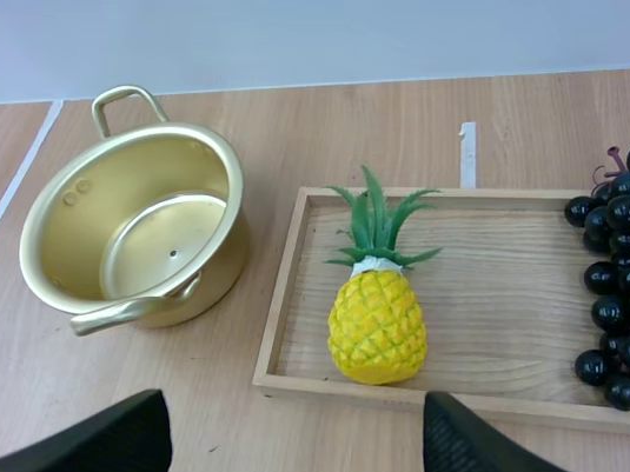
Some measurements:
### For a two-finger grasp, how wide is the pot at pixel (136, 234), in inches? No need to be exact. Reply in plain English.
Best guess: 6 in.

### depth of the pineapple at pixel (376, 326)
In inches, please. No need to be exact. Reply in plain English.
It's about 10 in away.

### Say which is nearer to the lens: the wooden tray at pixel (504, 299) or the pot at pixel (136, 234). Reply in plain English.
The wooden tray is nearer the lens.

